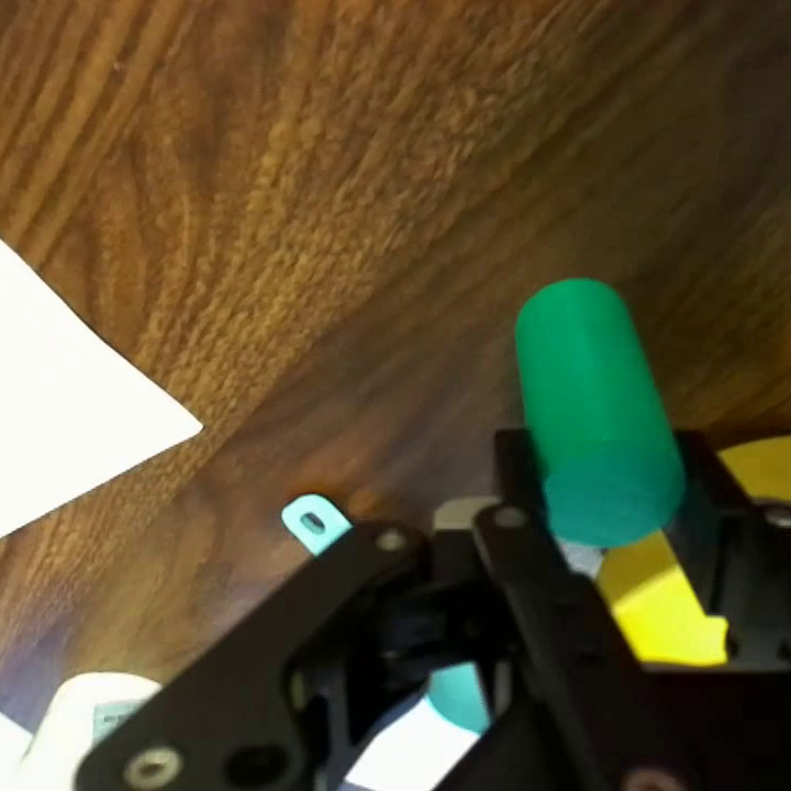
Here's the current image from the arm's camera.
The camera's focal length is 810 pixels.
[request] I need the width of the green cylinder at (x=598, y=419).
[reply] 2.7 cm or so.
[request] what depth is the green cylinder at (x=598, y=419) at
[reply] The green cylinder at (x=598, y=419) sits about 15.3 cm away.
